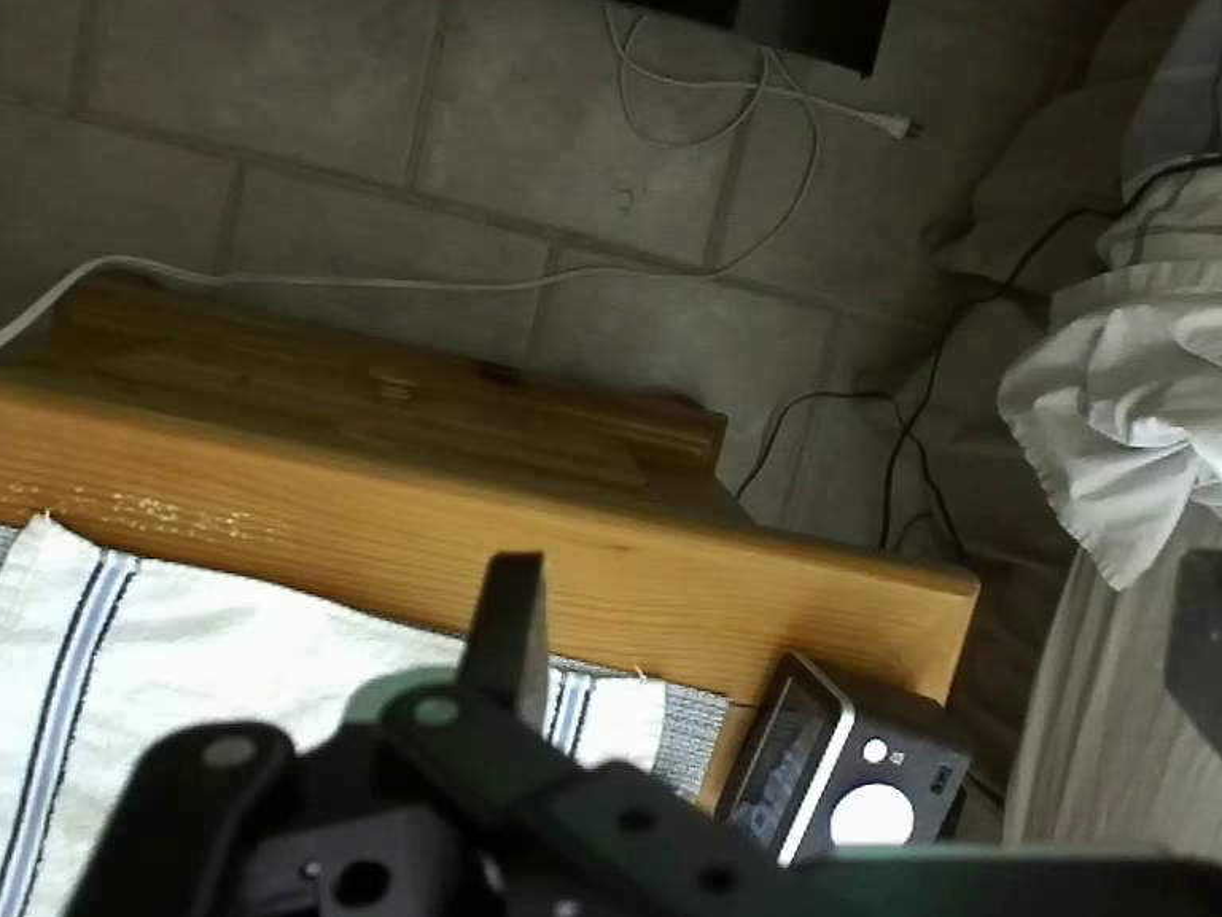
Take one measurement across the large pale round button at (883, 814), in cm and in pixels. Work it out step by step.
Actual size: about 3.9 cm
Edge pixels: (830, 816), (913, 813)
Size in the image = sqrt((913 - 830)^2 + (816 - 813)^2) = 83 px
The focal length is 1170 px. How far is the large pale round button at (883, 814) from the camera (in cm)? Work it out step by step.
Depth = focal length * actual size / size in the image = 1170 * 3.9 / 83 = 55.0 cm
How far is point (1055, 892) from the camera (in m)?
0.09
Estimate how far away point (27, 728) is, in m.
0.54
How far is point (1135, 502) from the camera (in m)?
0.77
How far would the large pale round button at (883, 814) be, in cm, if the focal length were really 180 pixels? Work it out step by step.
Depth = focal length * actual size / size in the image = 180 * 3.9 / 83 = 8.5 cm
